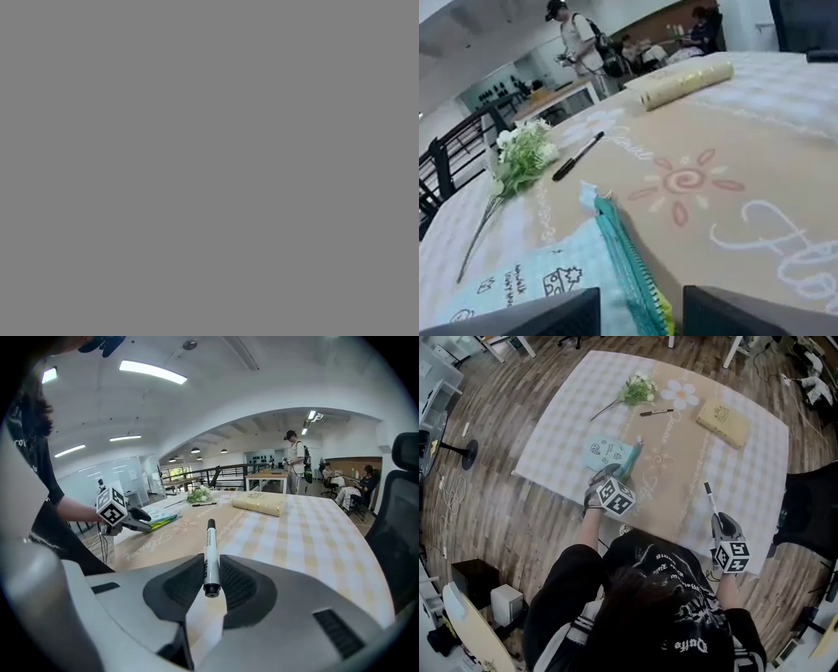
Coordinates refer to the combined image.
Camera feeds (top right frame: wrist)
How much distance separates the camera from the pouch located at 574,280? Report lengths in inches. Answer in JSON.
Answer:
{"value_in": 4.9}
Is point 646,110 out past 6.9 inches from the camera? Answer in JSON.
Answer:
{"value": true}
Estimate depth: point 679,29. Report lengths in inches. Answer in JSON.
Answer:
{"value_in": 144.5}
